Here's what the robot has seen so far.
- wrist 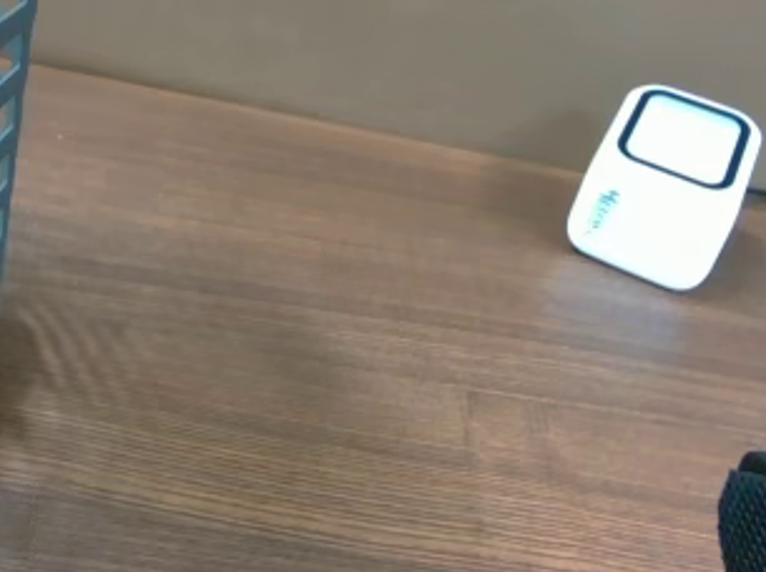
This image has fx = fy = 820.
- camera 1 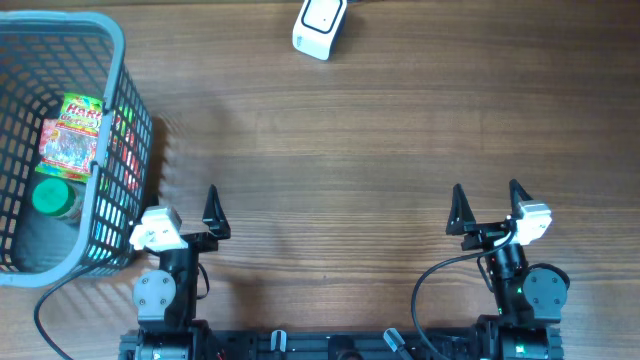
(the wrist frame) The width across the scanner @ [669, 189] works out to 9cm.
